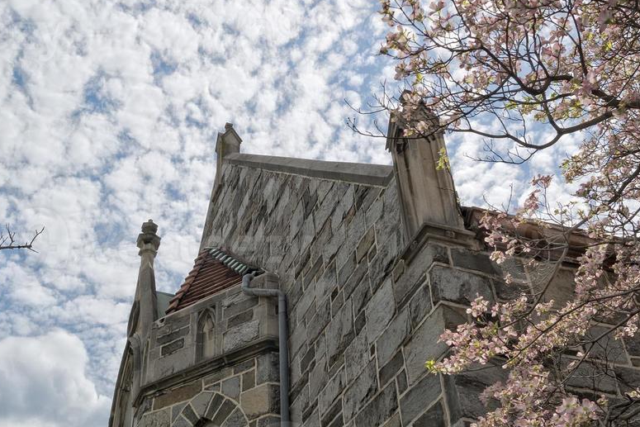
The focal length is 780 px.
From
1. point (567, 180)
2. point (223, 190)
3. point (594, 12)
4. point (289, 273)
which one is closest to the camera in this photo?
point (594, 12)

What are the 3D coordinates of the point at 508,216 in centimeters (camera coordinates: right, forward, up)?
(158, 668, -3)

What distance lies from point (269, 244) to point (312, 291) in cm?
263

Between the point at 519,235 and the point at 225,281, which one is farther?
the point at 225,281

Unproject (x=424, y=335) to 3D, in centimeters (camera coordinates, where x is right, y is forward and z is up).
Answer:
(87, 655, -102)

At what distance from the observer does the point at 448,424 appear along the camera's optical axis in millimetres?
5874

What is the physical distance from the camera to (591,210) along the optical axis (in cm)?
575

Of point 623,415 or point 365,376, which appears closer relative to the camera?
point 623,415

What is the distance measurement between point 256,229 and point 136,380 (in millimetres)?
3515

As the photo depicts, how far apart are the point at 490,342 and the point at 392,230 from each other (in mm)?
2115

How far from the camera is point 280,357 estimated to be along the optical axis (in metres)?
9.33

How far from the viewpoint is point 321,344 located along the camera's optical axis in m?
8.70

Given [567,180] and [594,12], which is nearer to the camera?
[594,12]

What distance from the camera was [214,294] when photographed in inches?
426

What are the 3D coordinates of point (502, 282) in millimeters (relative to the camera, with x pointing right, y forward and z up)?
(1599, 6968, -607)

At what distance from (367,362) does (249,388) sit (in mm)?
2345

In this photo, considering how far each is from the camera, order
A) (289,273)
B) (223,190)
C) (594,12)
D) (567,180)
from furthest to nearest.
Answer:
(223,190) > (289,273) > (567,180) > (594,12)

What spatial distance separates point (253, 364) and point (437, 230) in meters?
3.65

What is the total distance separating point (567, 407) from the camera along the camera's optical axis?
4.66 metres

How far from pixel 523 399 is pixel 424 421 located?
1082 mm

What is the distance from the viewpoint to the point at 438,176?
24.3 feet

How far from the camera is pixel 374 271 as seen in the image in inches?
310

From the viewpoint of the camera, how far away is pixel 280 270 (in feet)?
36.0
